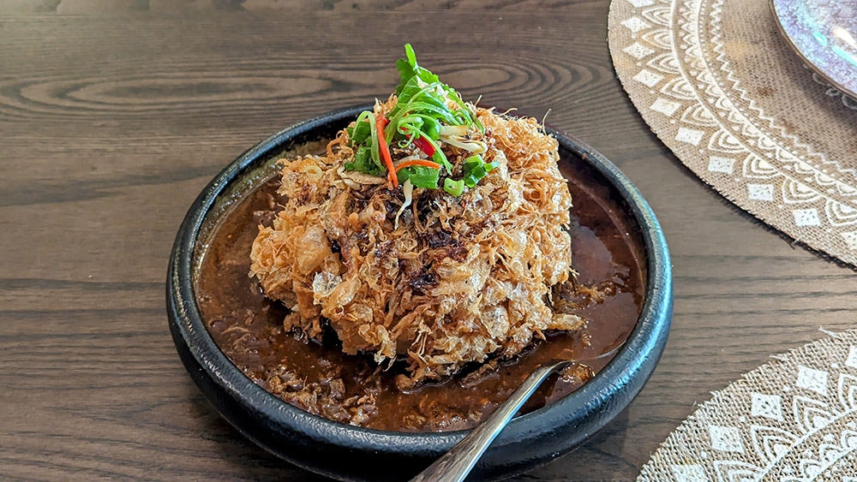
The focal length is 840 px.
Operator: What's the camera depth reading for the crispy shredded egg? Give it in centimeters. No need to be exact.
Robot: 40
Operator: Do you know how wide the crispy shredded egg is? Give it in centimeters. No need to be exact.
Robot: 16
